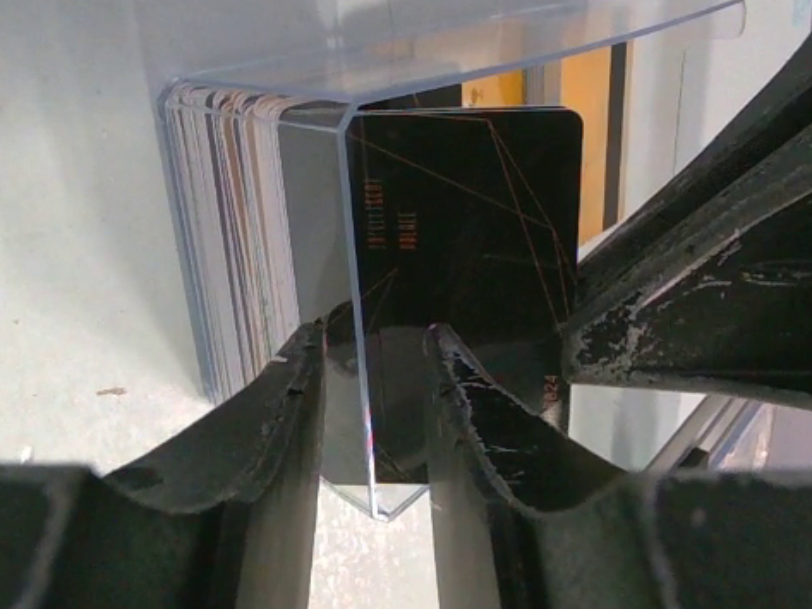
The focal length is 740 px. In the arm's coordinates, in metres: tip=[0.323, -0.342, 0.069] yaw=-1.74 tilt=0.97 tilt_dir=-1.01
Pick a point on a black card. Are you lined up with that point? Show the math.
Black card: pixel (459, 223)
Spot straight below the gripper: (376, 344)
Offset right in the picture ≈ 0.009 m
Offset up in the picture ≈ 0.026 m
Picture right, in the arm's axes = (cos(yaw), sin(yaw)) = (cos(-1.74), sin(-1.74)) = (-0.168, -0.986)
Picture up, in the arm's axes = (-sin(yaw), cos(yaw)) = (0.986, -0.168)
Move = offset right × picture right + offset up × picture up = 0.009 × (-0.168, -0.986) + 0.026 × (0.986, -0.168) = (0.024, -0.013) m
Target = tip + move = (0.323, -0.342) + (0.024, -0.013) = (0.347, -0.355) m
Length of the move = √(0.024² + (-0.013)²) = 0.027 m
Lined up (within 0.02 m)? 0.027 ≥ 0.02, so no
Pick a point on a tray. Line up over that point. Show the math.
Tray: pixel (545, 30)
Spot straight below the gripper: (376, 344)
Offset right in the picture ≈ 0.133 m
Offset up in the picture ≈ 0.061 m
Picture right, in the arm's axes = (cos(yaw), sin(yaw)) = (cos(-1.74), sin(-1.74)) = (-0.168, -0.986)
Picture up, in the arm's axes = (-sin(yaw), cos(yaw)) = (0.986, -0.168)
Move = offset right × picture right + offset up × picture up = 0.133 × (-0.168, -0.986) + 0.061 × (0.986, -0.168) = (0.038, -0.141) m
Target = tip + move = (0.323, -0.342) + (0.038, -0.141) = (0.361, -0.483) m
Length of the move = √(0.038² + (-0.141)²) = 0.146 m
Lined up to begin with (within 0.02 m)? 0.146 ≥ 0.02, so no
